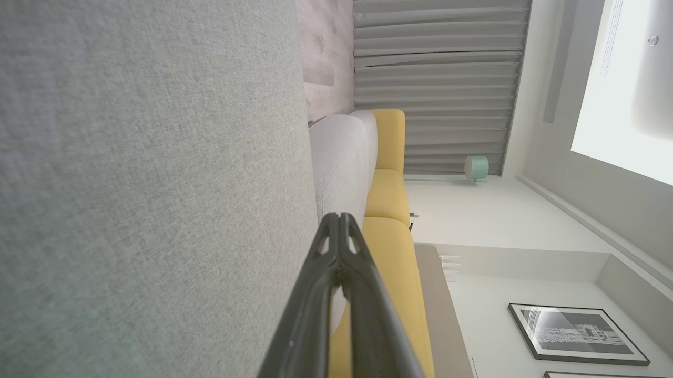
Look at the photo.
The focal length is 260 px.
> What distance is the spot at pixel column 78, row 172 from the camera at?
8.6 cm
> Which one is deeper in the image, the spot at pixel column 166, row 222 or the spot at pixel column 388, row 128?
The spot at pixel column 388, row 128
> The spot at pixel column 522, row 303 is further than the spot at pixel column 74, row 199 by how much?
164.4 cm
> From where this photo was taken, how far away is the spot at pixel column 551, row 39?
277.1 cm
> What distance is the spot at pixel column 266, row 97 from the camera at?
21.9 cm
